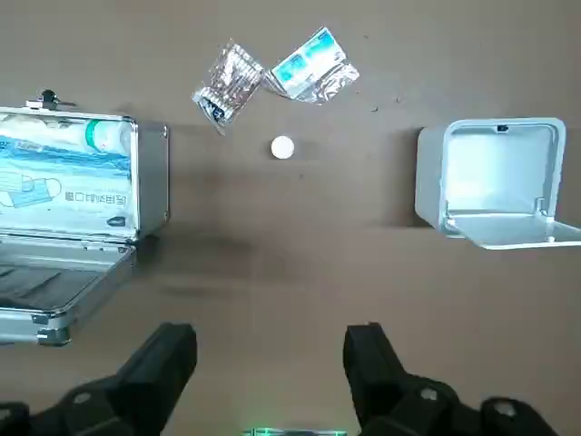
direction to move the white waste bin at [495, 191] to reach the small white medicine bottle, left or right: left
Carrying the blue-and-white glove packet to the white waste bin at [495, 191] means a horizontal move to the right in the frame.
Horizontal move in the image needed to bring the open silver medical kit to the small white medicine bottle: right.
Sliding the small white medicine bottle over to the blue-and-white glove packet would move it in the image in this vertical direction: up.
Sliding the white waste bin at [495, 191] over to the blue-and-white glove packet would move it in the image in this vertical direction: up.
The way the open silver medical kit must go, vertically in the frame, to land at the blue-and-white glove packet is up.
